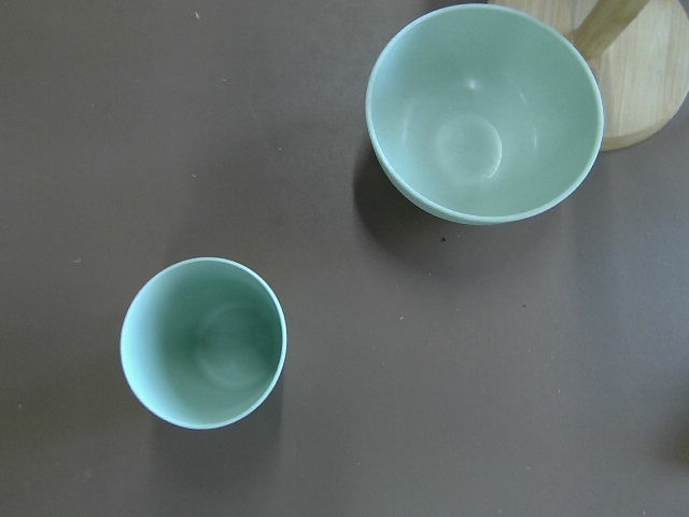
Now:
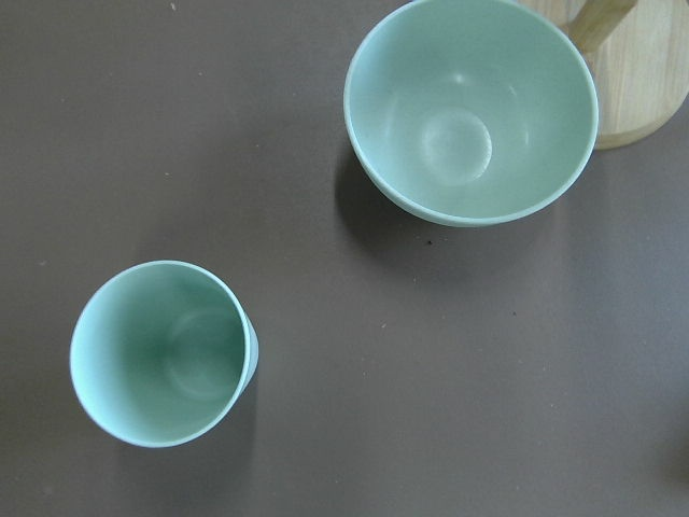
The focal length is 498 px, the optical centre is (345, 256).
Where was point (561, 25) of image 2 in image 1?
[566, 33]
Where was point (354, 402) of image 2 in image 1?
[375, 389]
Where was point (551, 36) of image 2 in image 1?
[559, 45]
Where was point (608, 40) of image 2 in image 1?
[611, 47]
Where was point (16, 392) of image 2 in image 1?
[55, 382]
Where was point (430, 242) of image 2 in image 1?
[444, 239]
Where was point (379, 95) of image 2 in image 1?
[396, 100]
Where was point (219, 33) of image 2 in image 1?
[241, 41]
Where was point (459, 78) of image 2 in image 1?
[471, 84]
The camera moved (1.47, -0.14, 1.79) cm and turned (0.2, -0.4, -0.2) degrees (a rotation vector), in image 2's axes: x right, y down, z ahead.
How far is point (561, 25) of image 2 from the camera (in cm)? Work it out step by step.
Match in image 1: (566, 33)
Lens distortion: small
With the camera's turn undone = (566, 33) rotated by (-0.2, 0.4, 0.2) degrees = (571, 35)
Shift in x = 571 − 561 = 10 px
Pixels from centre = 571 − 345 = 226 px
Depth = (focal length × move right − pixels from centre × move ahead) ÷ shift = (498 × 1.47 − 226 × 1.79) ÷ 10 = (732.06 − 404.54) ÷ 10 = 327.52 ÷ 10 = 32.8 cm
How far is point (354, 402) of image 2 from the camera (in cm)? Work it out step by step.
Match in image 1: (375, 389)
Lens distortion: small
With the camera's turn undone = (375, 389) rotated by (-0.2, 0.4, 0.2) degrees = (378, 391)
Shift in x = 378 − 354 = 24 px
Pixels from centre = 378 − 345 = 33 px
Depth = (focal length × move right − pixels from centre × move ahead) ÷ shift = (498 × 1.47 − 33 × 1.79) ÷ 24 = (732.06 − 59.07) ÷ 24 = 672.99 ÷ 24 = 28.0 cm
